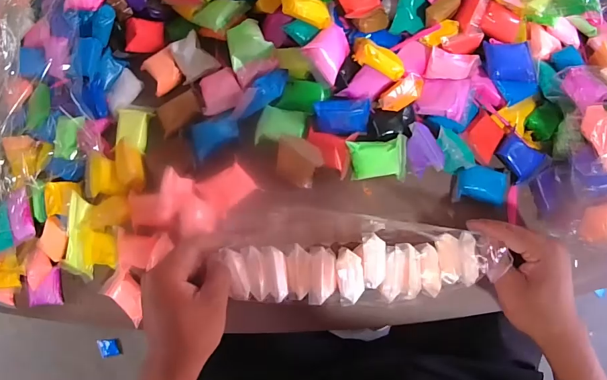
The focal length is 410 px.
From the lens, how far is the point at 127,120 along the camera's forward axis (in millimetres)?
465

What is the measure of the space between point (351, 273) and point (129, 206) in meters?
0.260

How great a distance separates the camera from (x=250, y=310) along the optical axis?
0.406 metres

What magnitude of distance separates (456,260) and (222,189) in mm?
253

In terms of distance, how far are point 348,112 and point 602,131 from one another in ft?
0.866

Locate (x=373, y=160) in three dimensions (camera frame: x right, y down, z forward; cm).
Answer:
(7.3, -3.1, 43.0)

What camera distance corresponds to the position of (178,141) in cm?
45.9

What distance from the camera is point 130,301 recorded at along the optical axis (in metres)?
0.434

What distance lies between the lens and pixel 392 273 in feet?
1.264

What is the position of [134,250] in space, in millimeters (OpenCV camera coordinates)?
(-193, 70, 441)

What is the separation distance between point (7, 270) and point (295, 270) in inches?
15.39

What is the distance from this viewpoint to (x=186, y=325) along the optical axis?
1.080 feet

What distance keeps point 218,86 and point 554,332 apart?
0.439 metres

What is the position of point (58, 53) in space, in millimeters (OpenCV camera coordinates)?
(-320, -170, 443)

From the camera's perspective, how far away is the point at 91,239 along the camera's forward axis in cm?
42.5

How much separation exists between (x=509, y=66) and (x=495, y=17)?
2.51 inches

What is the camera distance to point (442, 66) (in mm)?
430

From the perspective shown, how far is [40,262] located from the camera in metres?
0.445
